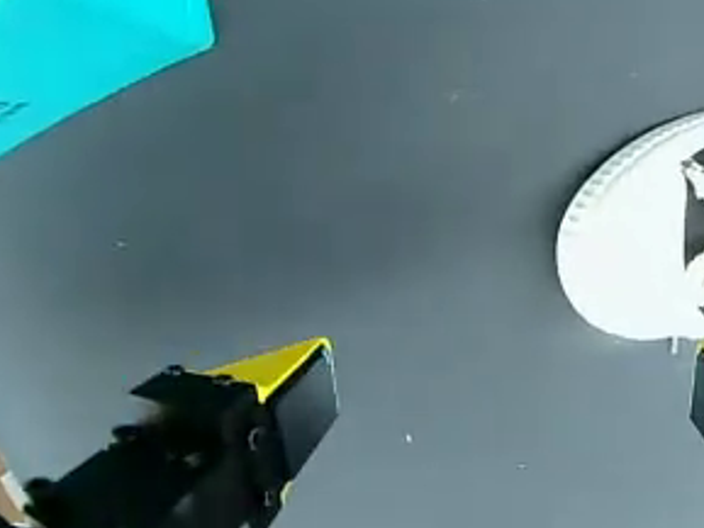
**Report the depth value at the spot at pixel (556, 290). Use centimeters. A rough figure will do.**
25 cm

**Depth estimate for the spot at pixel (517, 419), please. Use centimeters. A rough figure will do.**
27 cm

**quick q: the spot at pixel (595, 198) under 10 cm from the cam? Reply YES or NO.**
NO

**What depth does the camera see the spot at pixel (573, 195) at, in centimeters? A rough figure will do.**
23 cm

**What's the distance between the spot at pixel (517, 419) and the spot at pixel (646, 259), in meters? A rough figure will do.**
0.12 m

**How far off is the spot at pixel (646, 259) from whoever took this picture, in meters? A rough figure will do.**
0.19 m

